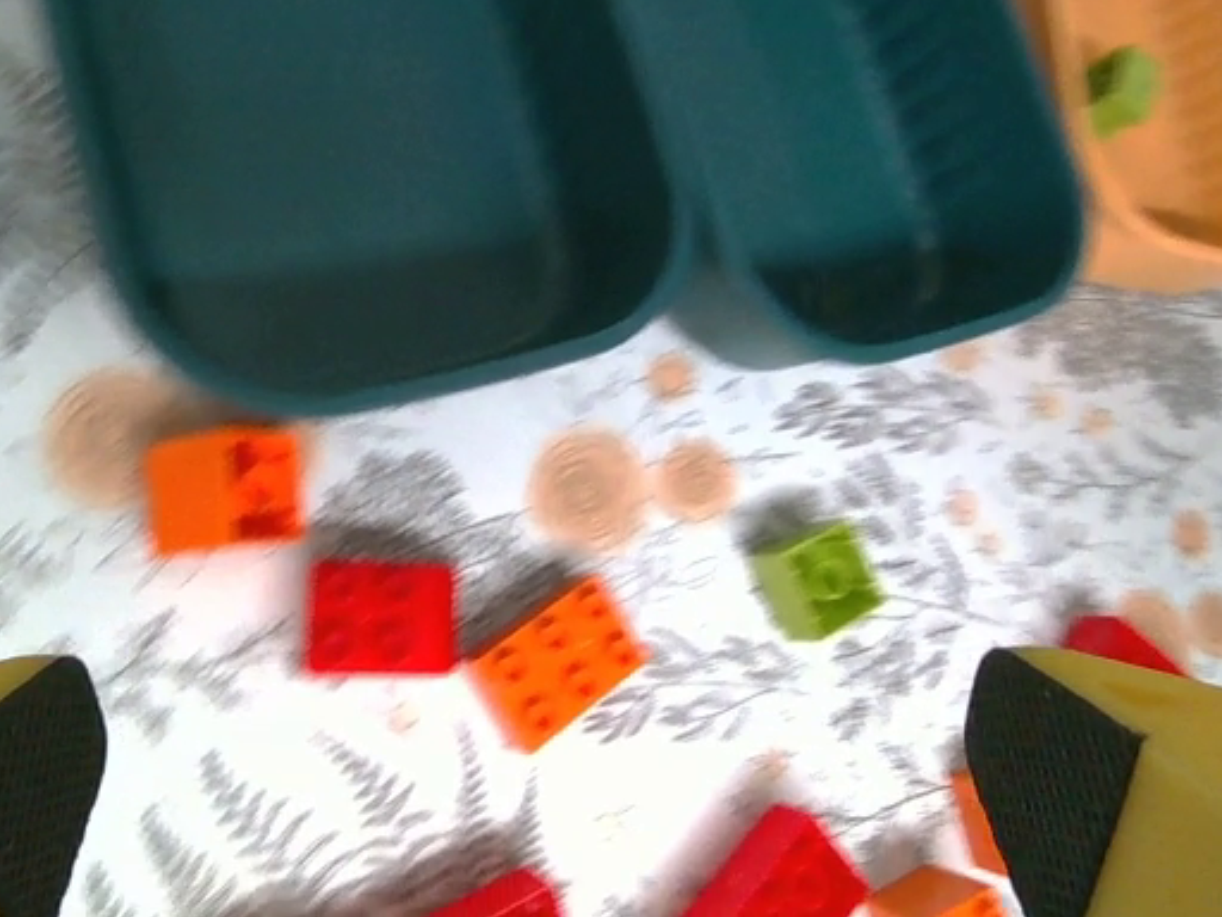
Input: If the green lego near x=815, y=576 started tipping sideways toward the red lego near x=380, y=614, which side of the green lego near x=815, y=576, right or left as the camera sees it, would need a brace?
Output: left
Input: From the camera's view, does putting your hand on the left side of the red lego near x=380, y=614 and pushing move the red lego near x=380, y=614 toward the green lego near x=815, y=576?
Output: yes
